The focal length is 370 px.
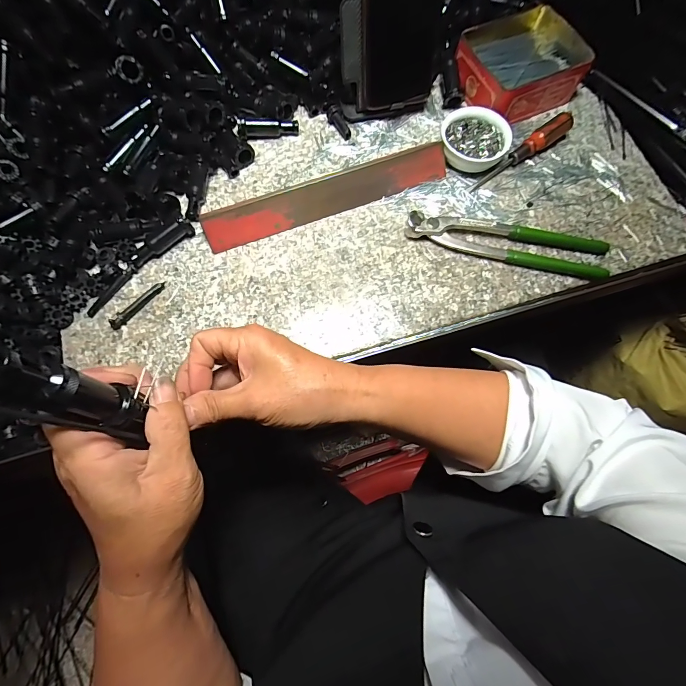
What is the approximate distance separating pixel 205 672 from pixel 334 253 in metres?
0.341

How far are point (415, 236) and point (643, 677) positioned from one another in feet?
1.104

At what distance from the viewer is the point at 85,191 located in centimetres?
36.4

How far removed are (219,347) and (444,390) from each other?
6.11 inches

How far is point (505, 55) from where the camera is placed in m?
0.425

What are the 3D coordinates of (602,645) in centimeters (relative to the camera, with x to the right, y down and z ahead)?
(11.0, 12.8, 15.5)

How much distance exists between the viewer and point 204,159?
0.381m

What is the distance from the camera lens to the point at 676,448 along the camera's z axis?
0.233 m

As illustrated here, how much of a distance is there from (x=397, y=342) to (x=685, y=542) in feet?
0.737

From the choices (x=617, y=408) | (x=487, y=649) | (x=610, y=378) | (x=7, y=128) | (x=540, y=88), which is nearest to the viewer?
(x=487, y=649)

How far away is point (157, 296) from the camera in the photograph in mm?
353

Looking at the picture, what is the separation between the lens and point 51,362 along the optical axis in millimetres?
329

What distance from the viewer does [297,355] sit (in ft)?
0.776

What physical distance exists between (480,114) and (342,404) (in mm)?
367

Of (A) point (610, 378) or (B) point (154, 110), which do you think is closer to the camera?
(B) point (154, 110)

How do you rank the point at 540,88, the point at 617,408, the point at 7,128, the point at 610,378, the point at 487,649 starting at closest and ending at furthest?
the point at 487,649 < the point at 617,408 < the point at 7,128 < the point at 540,88 < the point at 610,378

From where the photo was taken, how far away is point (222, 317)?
13.66 inches

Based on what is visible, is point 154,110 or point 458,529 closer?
point 458,529

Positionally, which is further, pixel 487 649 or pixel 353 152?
pixel 353 152

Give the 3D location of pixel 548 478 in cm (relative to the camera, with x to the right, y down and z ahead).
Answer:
(14.8, 9.8, 26.4)

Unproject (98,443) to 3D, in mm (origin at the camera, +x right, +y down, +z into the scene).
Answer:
(-121, 50, 182)

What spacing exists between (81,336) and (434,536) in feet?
1.144

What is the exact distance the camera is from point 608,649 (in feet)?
0.503
